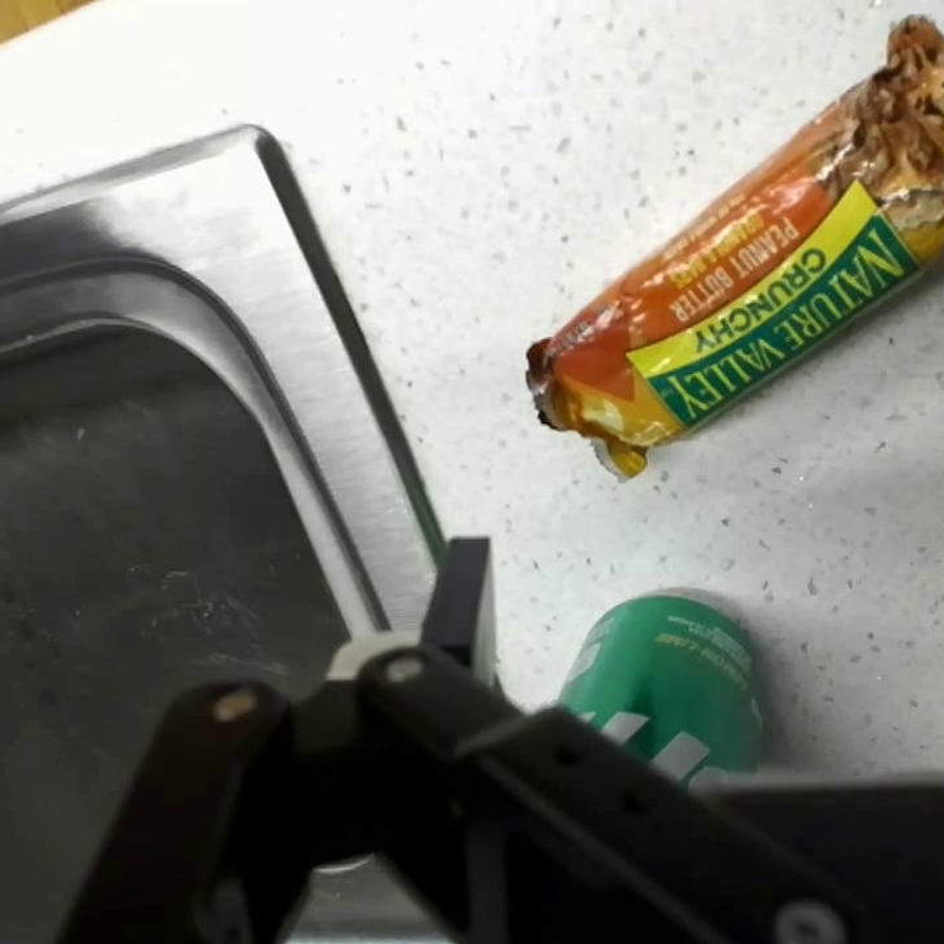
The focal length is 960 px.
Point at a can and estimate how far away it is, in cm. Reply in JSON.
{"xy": [658, 686], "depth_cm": 23.9}
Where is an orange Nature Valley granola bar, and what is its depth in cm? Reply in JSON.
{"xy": [904, 168], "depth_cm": 20.3}
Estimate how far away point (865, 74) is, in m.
0.220
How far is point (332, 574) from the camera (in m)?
0.318
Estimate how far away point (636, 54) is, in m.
0.230
